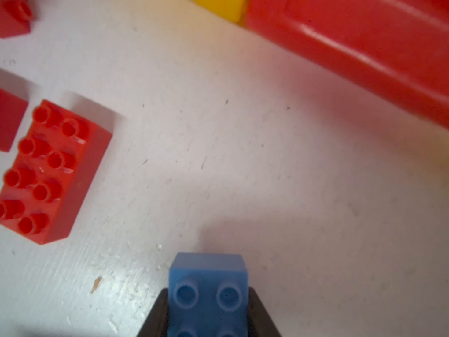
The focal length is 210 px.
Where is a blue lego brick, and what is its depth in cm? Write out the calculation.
Position in the image: (209, 288)
Endpoints: (168, 309), (247, 310)
Apparent size = √((247 − 168)² + (310 − 309)²) = 79 px
Physical size ≈ 3.0 cm
Depth = focal length × physical size ÷ apparent size = 210 × 3.0 ÷ 79 = 8.0 cm
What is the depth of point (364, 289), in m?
0.11
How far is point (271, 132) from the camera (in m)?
0.12
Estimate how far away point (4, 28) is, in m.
0.12
